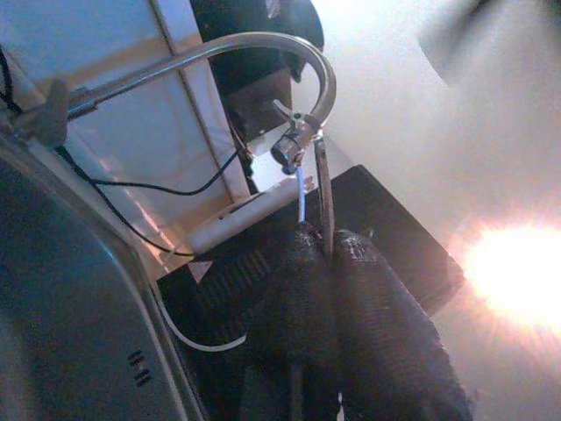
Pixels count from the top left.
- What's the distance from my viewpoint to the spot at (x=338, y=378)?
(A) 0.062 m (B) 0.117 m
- (A)
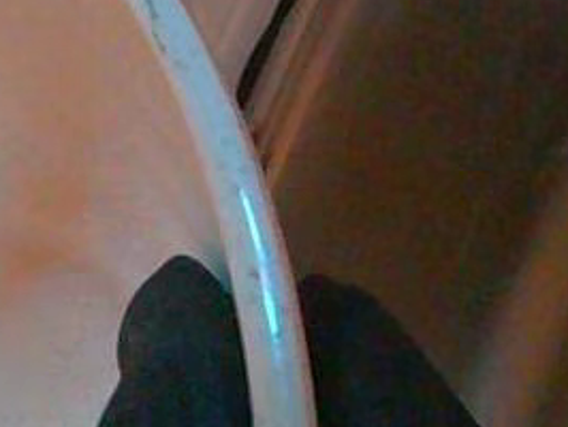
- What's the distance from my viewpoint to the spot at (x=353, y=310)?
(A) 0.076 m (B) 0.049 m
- (A)
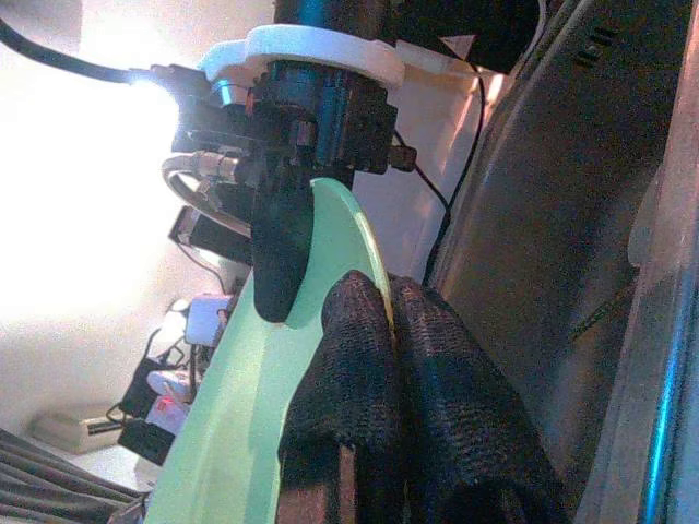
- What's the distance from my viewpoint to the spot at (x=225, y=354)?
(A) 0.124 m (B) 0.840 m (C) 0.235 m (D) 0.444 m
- (C)
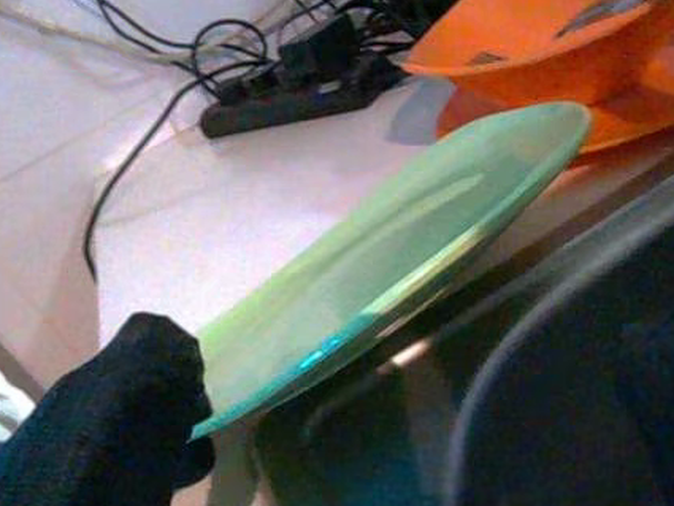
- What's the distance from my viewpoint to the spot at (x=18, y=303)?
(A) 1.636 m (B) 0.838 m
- (B)
